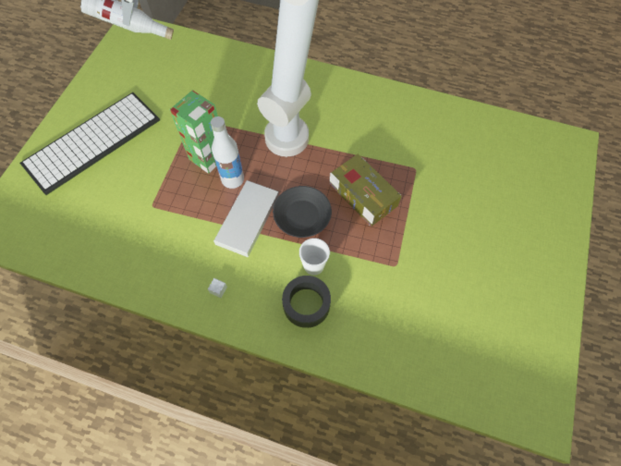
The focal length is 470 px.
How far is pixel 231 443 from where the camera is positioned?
5.145 ft

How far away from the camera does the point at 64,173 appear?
1.232 metres

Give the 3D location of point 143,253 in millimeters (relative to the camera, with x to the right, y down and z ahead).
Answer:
(-407, 51, 1153)

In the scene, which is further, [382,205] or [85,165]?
[85,165]

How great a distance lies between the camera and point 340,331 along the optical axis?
1.071 meters

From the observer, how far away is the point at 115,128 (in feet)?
4.254

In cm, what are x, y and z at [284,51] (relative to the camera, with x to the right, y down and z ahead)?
(-5.3, -36.9, 96.0)

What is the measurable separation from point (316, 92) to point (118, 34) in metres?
0.658

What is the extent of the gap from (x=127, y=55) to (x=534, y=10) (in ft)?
6.934

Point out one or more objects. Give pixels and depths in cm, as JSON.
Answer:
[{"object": "bottle", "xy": [226, 155], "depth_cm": 110.7}, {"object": "block", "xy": [217, 288], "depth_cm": 108.4}, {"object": "box", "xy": [247, 218], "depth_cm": 116.8}]

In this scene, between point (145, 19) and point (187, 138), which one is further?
point (145, 19)

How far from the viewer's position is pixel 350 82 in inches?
54.82

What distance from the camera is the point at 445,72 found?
2282 millimetres

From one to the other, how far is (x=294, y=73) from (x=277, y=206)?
1.081ft

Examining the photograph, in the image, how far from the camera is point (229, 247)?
1.139 metres

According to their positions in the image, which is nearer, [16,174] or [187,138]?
[187,138]

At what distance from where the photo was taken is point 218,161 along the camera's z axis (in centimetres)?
113.0

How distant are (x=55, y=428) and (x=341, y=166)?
4.279 feet
